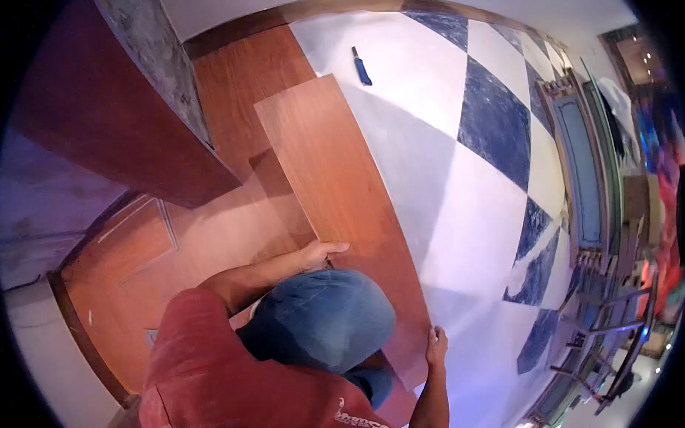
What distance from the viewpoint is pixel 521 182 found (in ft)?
3.24

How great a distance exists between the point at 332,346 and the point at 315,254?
240 mm

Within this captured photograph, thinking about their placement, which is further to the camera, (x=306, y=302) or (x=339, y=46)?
(x=339, y=46)

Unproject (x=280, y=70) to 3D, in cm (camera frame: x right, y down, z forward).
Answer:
(-22.7, -52.2, 69.7)

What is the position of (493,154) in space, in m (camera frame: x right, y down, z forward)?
(0.742, -0.296, 0.923)

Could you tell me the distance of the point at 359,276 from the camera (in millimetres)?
324

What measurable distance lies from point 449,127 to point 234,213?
89.1 cm

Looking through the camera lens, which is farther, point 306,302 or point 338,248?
point 338,248

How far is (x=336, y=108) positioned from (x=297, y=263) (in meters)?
0.34

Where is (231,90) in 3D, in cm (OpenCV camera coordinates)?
(-41.2, -45.8, 69.2)

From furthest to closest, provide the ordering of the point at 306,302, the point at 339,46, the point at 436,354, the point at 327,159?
the point at 339,46
the point at 436,354
the point at 327,159
the point at 306,302

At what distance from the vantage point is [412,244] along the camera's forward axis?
828mm

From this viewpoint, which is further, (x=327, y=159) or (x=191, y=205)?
(x=191, y=205)

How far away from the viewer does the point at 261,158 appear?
696 millimetres

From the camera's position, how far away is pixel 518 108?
999 millimetres

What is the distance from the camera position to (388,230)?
52.9 centimetres

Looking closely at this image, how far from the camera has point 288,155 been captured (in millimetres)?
446

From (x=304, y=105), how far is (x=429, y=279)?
783 mm

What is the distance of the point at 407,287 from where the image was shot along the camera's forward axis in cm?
56.5

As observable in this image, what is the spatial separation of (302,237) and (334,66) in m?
0.64

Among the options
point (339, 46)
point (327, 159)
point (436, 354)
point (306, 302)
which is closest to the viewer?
point (306, 302)

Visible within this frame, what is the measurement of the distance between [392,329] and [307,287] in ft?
0.46

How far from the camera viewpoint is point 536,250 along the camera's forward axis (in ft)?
3.42
